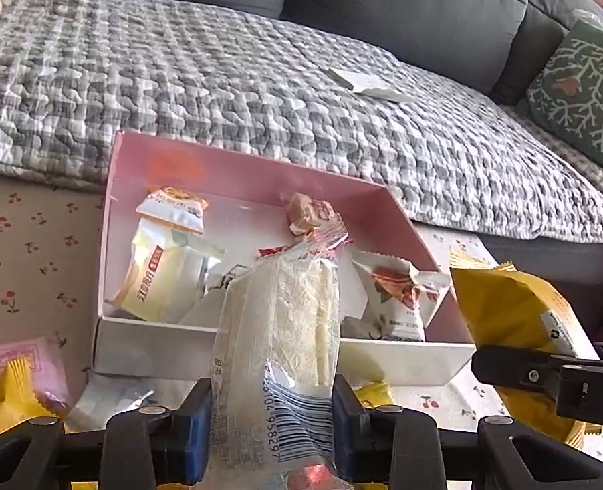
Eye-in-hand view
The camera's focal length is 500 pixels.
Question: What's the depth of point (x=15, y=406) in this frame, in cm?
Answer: ~18.2cm

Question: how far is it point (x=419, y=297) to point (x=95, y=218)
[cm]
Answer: ~24.7cm

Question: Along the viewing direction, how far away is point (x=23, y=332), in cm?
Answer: ~26.1cm

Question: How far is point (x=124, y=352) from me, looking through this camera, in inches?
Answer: ~9.7in

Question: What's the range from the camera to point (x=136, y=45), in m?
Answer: ~0.536m

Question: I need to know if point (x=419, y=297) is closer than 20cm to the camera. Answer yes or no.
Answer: no

